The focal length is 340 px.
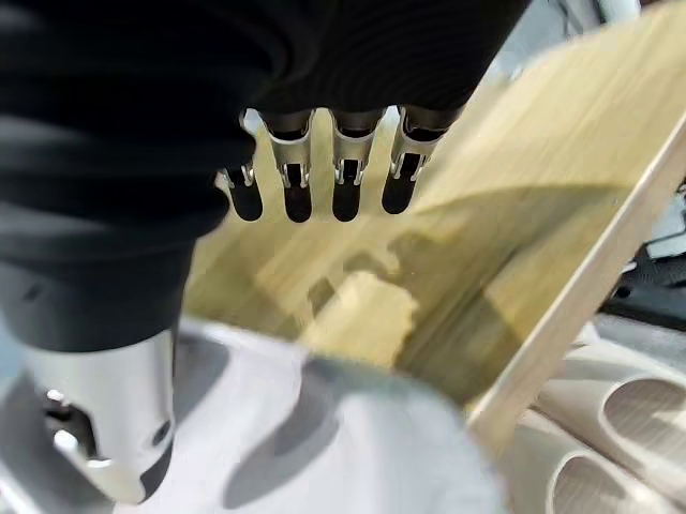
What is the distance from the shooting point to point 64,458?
0.375 ft

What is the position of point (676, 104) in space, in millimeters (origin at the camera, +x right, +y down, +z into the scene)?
(148, -71, 140)

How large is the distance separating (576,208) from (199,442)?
0.172 metres

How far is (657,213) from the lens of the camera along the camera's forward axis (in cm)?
13.2

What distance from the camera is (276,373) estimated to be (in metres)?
0.123

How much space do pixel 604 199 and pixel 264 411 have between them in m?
0.154

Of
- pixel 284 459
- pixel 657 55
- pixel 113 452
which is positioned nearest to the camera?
pixel 113 452

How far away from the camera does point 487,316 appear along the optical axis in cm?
13.2

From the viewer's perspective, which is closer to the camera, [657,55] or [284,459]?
[284,459]

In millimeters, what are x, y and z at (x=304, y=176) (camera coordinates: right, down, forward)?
(-9, -41, 144)

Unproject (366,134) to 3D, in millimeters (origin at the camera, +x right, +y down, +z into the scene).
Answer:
(14, -49, 120)

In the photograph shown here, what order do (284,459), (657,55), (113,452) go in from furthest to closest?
(657,55) > (284,459) > (113,452)

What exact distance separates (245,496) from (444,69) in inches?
5.05

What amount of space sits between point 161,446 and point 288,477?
0.152 feet

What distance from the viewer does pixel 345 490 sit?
3.77 inches

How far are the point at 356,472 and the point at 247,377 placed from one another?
0.052m

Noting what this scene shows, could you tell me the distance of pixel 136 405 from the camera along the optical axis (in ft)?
0.218

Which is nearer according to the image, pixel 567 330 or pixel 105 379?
pixel 105 379

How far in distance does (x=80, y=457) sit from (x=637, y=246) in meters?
0.186

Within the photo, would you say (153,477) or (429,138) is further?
(429,138)

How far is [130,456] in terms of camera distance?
71 mm

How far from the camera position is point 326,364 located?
11.8 centimetres

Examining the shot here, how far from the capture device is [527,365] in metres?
0.118
